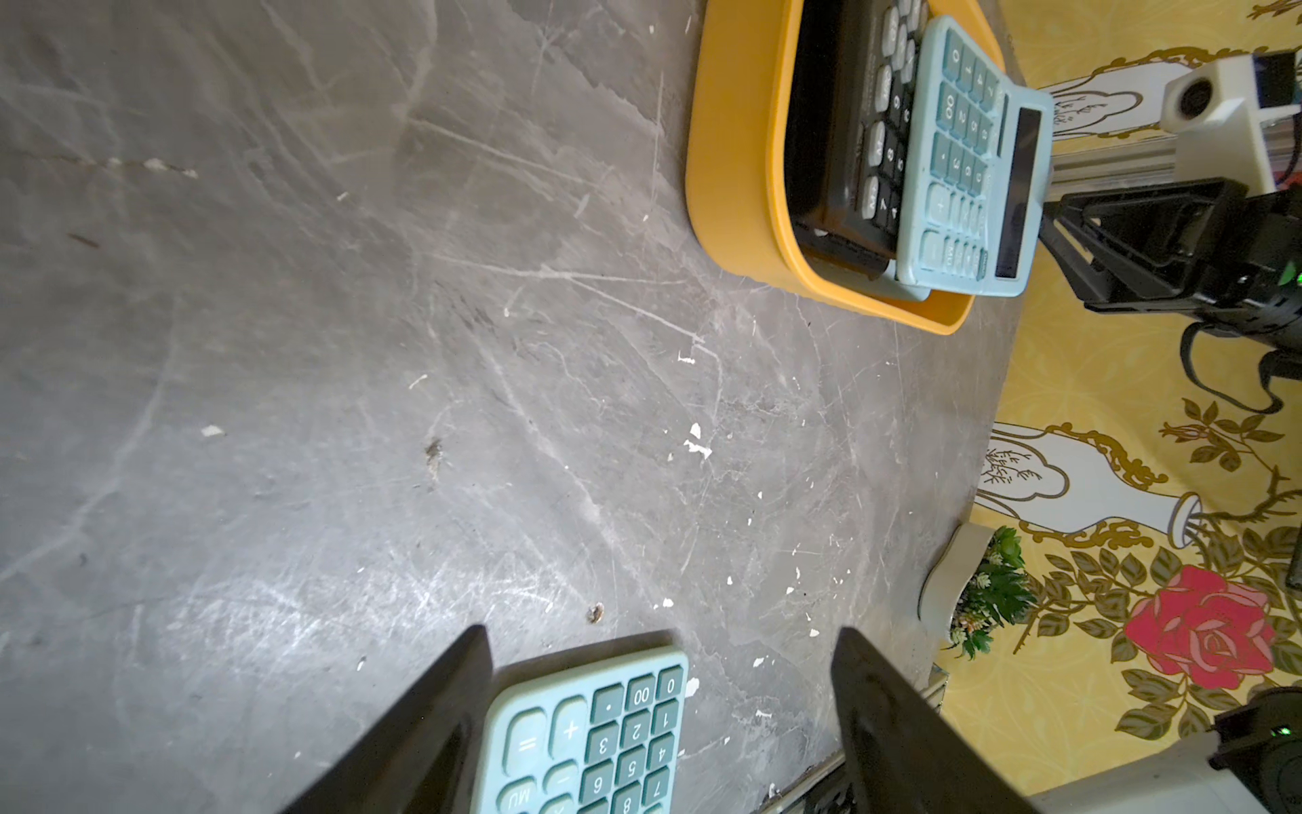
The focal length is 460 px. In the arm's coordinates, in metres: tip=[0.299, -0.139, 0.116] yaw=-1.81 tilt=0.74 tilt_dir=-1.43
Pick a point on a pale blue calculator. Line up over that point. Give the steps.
Pale blue calculator: at (983, 123)
Going straight down, the gripper lands at: (472, 483)
Gap right in the image: about 0.269 m
Gap up in the image: about 0.154 m
Image right, in the arm's axes = (cos(yaw), sin(yaw)) = (cos(-1.81), sin(-1.81)) = (-0.237, -0.972)
Image up, in the arm's axes = (-sin(yaw), cos(yaw)) = (0.972, -0.237)
Move = gap right * image right + gap up * image up = 0.269 * (-0.237, -0.972) + 0.154 * (0.972, -0.237) = (0.086, -0.298) m
New position = tip + move = (0.299, -0.139) + (0.086, -0.298) = (0.385, -0.437) m
Distance to move = sqrt(0.086^2 + (-0.298)^2) = 0.310 m
Lined up to begin with (within 0.02 m)? 0.310 >= 0.02, so no
